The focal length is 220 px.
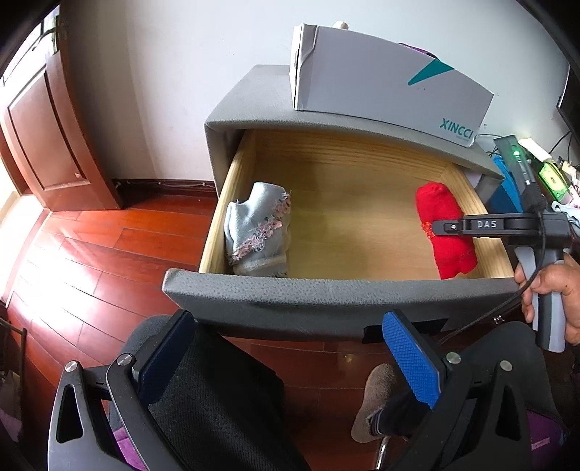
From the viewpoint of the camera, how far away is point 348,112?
0.232 metres

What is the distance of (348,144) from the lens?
1.176 ft

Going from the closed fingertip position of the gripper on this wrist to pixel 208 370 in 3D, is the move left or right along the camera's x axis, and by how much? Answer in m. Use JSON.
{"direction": "left", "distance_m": 0.060}

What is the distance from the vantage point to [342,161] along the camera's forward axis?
386mm

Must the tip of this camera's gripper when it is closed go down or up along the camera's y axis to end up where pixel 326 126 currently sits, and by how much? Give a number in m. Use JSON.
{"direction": "up", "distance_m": 0.168}

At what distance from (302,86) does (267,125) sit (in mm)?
63

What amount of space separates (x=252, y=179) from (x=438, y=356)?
13.60 inches

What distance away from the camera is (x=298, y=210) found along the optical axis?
32.3 centimetres

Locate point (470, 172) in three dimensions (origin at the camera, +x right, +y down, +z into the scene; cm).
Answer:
(33.9, -13.8, 30.0)

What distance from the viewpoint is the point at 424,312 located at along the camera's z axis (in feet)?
0.515

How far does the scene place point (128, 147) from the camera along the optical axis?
2.301 feet

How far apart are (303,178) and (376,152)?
0.482ft

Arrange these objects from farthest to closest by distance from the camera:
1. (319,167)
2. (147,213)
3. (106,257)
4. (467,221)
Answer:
(147,213)
(106,257)
(319,167)
(467,221)

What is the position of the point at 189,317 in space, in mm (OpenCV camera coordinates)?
(-50, 36, 100)

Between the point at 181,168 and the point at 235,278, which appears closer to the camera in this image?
the point at 235,278

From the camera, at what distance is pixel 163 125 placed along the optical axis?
2.074ft

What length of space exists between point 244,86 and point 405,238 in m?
0.361

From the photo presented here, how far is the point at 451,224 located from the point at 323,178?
0.722 ft

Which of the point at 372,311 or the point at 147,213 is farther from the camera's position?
the point at 147,213

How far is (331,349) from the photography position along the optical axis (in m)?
0.603

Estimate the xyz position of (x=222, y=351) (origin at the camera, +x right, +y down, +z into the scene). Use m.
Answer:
(-0.059, 0.093, 0.175)

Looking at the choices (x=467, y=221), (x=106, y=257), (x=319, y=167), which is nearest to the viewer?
(x=467, y=221)

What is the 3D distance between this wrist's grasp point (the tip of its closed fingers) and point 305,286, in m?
0.015

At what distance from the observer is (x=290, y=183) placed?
354 millimetres

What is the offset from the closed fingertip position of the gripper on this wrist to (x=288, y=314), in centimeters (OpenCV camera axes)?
(-0.1, 1.3, 1.9)

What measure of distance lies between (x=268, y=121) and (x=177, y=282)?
0.190m

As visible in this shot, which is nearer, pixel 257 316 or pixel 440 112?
pixel 257 316
